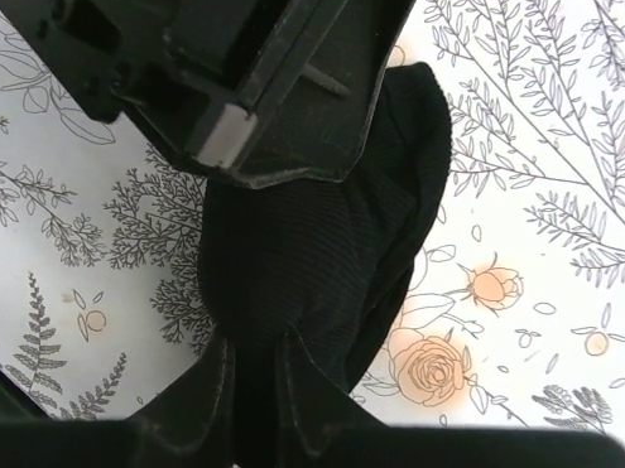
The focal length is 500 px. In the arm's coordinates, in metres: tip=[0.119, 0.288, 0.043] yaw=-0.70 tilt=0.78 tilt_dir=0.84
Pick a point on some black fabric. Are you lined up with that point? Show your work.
Black fabric: pixel (306, 255)
Spot straight below the gripper: (258, 336)
Error right in the picture ≈ 0.012 m
Error up in the picture ≈ 0.026 m
Picture right, in the arm's axes = (cos(yaw), sin(yaw)) = (cos(-0.70), sin(-0.70)) = (0.765, -0.644)
Picture up, in the arm's axes = (-sin(yaw), cos(yaw)) = (0.644, 0.765)
Move = error right * picture right + error up * picture up = 0.012 * (0.765, -0.644) + 0.026 * (0.644, 0.765) = (0.026, 0.012) m
New position = tip + move = (0.119, 0.288) + (0.026, 0.012) = (0.145, 0.300) m
Length of the move = sqrt(0.026^2 + 0.012^2) = 0.029 m
Lined up (within 0.02 m)? 0.029 >= 0.02, so no
